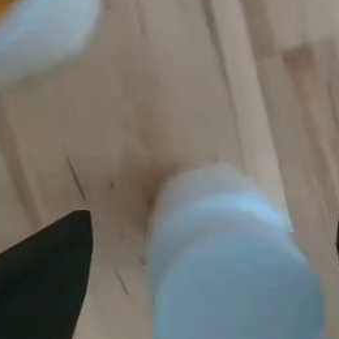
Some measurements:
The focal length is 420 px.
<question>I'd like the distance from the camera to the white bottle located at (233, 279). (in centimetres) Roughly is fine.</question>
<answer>8 cm.</answer>
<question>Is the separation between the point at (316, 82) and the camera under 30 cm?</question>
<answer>Yes.</answer>
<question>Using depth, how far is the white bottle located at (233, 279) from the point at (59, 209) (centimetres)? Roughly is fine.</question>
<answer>9 cm.</answer>
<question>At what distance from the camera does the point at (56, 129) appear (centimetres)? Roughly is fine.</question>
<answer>15 cm.</answer>
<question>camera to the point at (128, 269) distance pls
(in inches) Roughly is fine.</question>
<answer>6 in.</answer>
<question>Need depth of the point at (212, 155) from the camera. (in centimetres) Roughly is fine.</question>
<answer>15 cm.</answer>
